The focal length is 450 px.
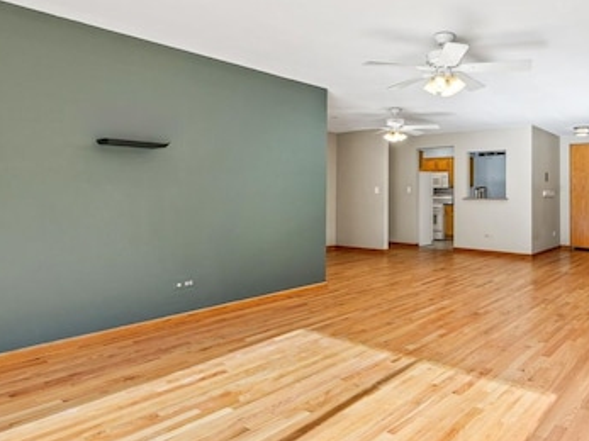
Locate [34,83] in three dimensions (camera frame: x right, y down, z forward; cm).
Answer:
(-190, -104, 380)

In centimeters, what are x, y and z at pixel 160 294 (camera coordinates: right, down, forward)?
(-118, 67, 446)

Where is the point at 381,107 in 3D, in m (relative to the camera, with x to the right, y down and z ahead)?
(1.36, -1.74, 6.76)

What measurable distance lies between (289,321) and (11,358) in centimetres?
208

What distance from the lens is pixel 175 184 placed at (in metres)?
4.57

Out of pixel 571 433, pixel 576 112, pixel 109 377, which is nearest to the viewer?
pixel 571 433

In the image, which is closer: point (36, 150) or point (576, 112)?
point (36, 150)

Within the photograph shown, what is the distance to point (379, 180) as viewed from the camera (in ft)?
29.0

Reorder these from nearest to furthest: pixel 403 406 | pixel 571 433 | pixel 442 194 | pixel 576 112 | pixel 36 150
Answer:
1. pixel 571 433
2. pixel 403 406
3. pixel 36 150
4. pixel 576 112
5. pixel 442 194

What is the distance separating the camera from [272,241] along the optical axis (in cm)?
532

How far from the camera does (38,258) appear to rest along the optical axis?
3842 millimetres

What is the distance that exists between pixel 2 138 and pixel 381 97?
4.18 meters

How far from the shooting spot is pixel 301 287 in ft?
18.3

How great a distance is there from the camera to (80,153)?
4026 millimetres

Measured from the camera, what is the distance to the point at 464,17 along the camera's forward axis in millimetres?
3240

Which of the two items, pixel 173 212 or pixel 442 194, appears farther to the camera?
pixel 442 194

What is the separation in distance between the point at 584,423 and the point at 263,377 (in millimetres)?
1889

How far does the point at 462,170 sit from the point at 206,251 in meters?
5.99

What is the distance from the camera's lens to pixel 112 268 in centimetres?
420

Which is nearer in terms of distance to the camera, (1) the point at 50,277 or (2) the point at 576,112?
(1) the point at 50,277

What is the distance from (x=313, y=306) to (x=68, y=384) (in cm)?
238

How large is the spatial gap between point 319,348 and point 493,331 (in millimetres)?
1506

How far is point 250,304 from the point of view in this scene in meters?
5.05
